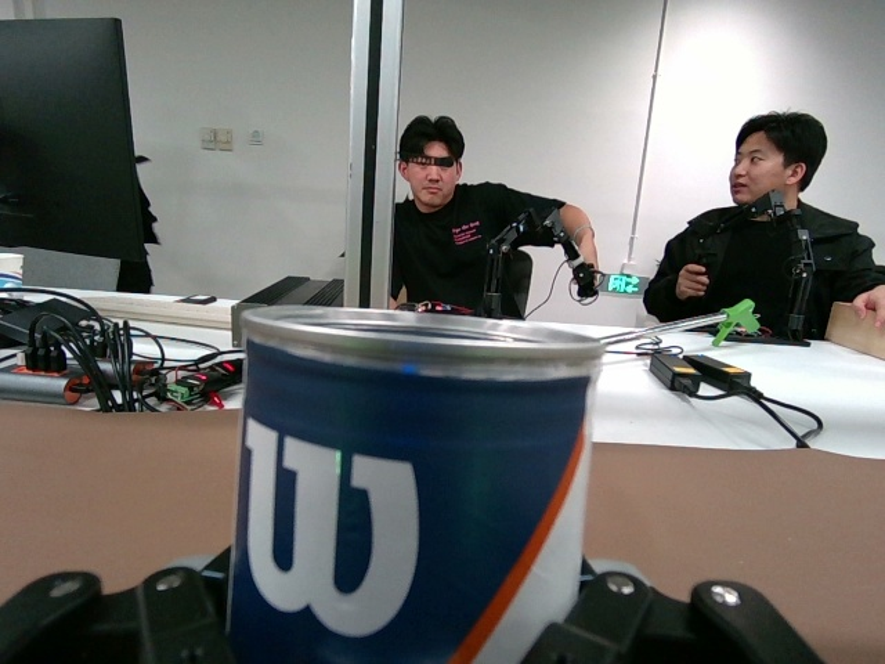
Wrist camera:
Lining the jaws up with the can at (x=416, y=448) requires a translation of 0.2 inches right and 2.0 inches up.
